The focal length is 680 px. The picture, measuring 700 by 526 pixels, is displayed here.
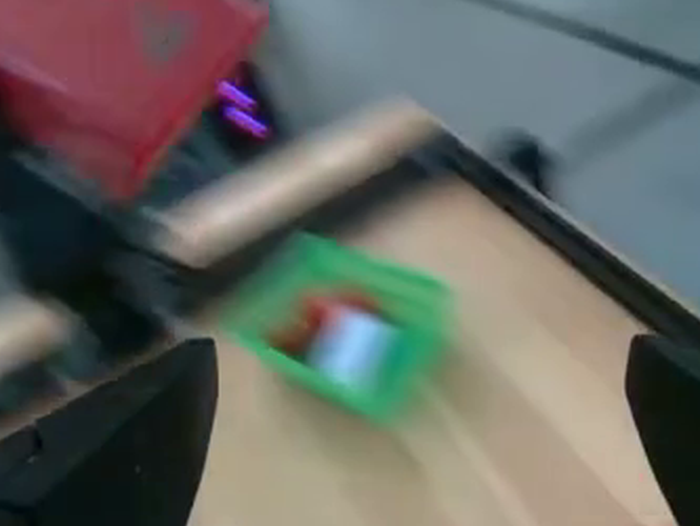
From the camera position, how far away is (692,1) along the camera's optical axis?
8.044 feet

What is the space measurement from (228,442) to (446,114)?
2.063m

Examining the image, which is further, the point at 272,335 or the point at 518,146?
the point at 518,146

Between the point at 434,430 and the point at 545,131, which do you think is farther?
the point at 545,131

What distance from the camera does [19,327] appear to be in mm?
750

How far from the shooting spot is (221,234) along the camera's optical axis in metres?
0.743

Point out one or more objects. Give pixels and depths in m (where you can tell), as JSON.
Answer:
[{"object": "green basket", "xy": [341, 339], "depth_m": 0.524}, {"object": "red block", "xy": [55, 13]}]

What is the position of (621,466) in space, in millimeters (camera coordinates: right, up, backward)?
(165, -123, -411)

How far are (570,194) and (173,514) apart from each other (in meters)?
1.920

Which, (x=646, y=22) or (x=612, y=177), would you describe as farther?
(x=646, y=22)

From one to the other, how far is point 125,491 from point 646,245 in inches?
69.15

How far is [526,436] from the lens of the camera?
1.472ft

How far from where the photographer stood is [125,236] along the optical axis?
63.2 cm

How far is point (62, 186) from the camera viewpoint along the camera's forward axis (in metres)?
0.557

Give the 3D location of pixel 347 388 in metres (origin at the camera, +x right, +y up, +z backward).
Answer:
(-0.001, -0.085, -0.470)

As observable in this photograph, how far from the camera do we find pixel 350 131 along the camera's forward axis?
2.685ft

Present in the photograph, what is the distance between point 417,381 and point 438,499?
0.098m

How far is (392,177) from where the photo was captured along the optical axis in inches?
27.47
